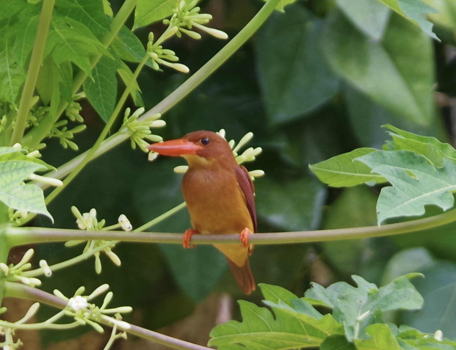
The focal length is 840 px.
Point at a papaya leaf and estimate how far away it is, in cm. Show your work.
Pixel: (365, 302)
Opposite edges: (305, 296), (421, 297)
Size in the image = √((421 - 305)² + (297 - 296)²) = 116 px
Real size ≈ 10.2 cm
Depth = focal length · real size / size in the image = 840 · 10.2 / 116 = 73.9 cm
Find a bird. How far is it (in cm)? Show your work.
Pixel: (217, 197)
Opposite edges: (191, 133), (254, 290)
Size in the image = √((254 - 191)² + (290 - 133)²) = 169 px
Real size ≈ 18.7 cm
Depth = focal length · real size / size in the image = 840 · 18.7 / 169 = 92.9 cm
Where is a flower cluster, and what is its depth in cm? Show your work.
Pixel: (239, 158)
Opposite edges: (174, 168), (261, 151)
Size in the image = √((261 - 174)² + (168 - 151)²) = 89 px
Real size ≈ 8.4 cm
Depth = focal length · real size / size in the image = 840 · 8.4 / 89 = 79.3 cm
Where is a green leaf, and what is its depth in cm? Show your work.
Pixel: (292, 65)
Opposite edges: (288, 6), (296, 117)
Size in the image = √((296 - 288)² + (117 - 6)²) = 111 px
Real size ≈ 17.2 cm
Depth = focal length · real size / size in the image = 840 · 17.2 / 111 = 130.2 cm
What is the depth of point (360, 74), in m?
1.25
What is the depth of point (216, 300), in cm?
149.1
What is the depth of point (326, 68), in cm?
131.3
